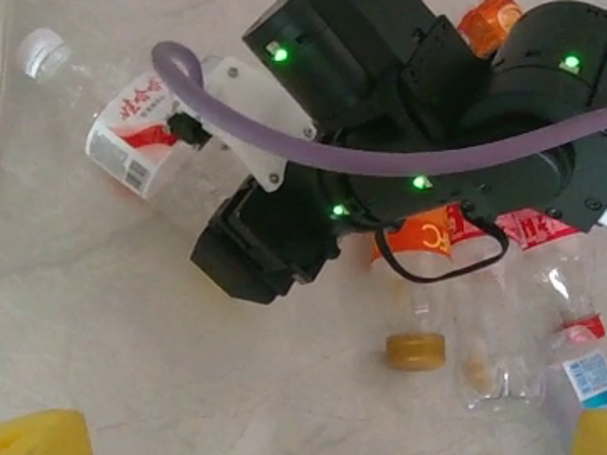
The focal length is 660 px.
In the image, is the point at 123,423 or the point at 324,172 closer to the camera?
the point at 324,172

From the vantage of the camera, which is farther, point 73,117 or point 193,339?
point 73,117

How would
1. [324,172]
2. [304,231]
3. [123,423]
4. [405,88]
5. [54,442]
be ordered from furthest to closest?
[123,423] > [304,231] > [324,172] > [405,88] > [54,442]

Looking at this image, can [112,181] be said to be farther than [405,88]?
Yes

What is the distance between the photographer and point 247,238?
36.2 cm

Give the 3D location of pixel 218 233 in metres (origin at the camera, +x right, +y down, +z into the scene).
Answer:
(-0.048, 0.003, 0.377)

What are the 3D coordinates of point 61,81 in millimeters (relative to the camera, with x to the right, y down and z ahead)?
(-172, -104, 472)

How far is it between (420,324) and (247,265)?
0.17 meters

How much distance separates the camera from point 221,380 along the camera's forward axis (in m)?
0.43

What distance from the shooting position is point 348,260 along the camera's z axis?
1.636 feet

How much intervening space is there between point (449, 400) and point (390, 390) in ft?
0.16

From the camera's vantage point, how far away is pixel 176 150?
41.4 cm

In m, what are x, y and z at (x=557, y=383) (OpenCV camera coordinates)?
(0.186, 0.114, 0.483)

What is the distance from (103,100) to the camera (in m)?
0.48

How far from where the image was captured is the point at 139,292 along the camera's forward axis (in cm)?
43.1

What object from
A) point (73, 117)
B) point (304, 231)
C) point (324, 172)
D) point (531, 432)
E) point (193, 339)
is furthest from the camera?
point (531, 432)

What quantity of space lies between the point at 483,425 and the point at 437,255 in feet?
0.43

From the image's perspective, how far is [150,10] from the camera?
526mm

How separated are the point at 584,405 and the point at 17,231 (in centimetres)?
39.5

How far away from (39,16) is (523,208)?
1.287 feet

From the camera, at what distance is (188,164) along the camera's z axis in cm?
48.2

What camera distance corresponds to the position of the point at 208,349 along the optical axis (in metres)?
0.43

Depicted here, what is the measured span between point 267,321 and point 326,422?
77 millimetres
